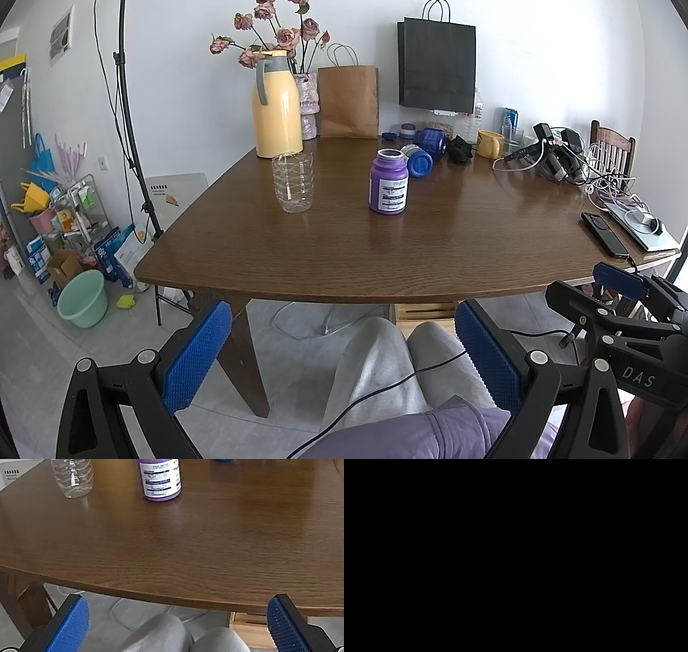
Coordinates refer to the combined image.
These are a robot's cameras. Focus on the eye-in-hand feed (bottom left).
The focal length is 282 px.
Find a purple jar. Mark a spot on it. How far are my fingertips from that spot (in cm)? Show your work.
Where the fingertips would meet: at (181, 599), depth ≈ 12.9 cm
Purple jar: at (158, 466), depth ≈ 39.4 cm
Ahead = object depth - fingertip depth = 39.4 - 12.9 = 26.5 cm
Right of the fingertips ≈ -3.1 cm
Down from the fingertips ≈ -11.4 cm
Straight-line distance = sqrt(ahead^2 + right^2 + down^2) = sqrt(26.5^2 + (-3.1)^2 + (-11.4)^2) = 29.0 cm
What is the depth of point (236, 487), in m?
0.446
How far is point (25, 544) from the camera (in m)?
0.361
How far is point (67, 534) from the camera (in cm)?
37.4
